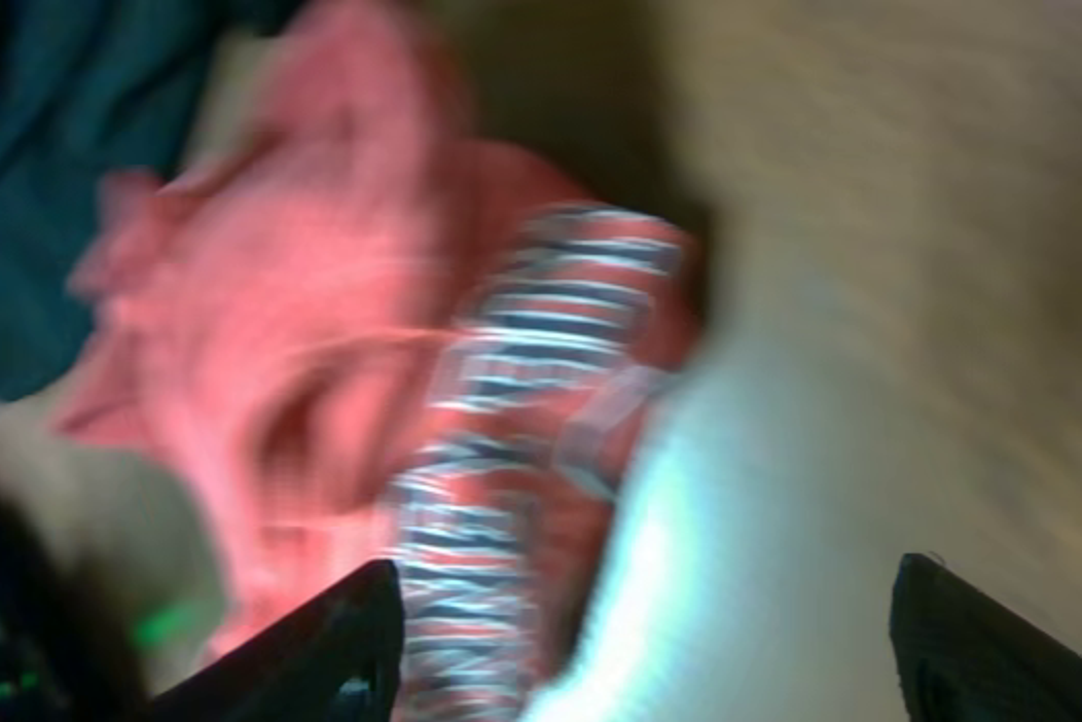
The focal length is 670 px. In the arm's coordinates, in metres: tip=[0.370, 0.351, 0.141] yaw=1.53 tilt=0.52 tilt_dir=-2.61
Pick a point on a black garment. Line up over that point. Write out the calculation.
Black garment: at (97, 60)
Where the gripper would land: (768, 466)
Gap right in the image ≈ -0.321 m
Gap up in the image ≈ 0.183 m
Image right, in the arm's axes = (cos(yaw), sin(yaw)) = (cos(1.53), sin(1.53)) = (0.041, 0.999)
Image up, in the arm's axes = (-sin(yaw), cos(yaw)) = (-0.999, 0.041)
Move = gap right · image right + gap up · image up = -0.321 · (0.041, 0.999) + 0.183 · (-0.999, 0.041) = (-0.196, -0.313) m
Target = tip + move = (0.370, 0.351) + (-0.196, -0.313) = (0.174, 0.038) m
Distance to move = √((-0.196)² + (-0.313)²) = 0.369 m
Lined up already (within 0.02 m)? 0.369 ≥ 0.02, so no
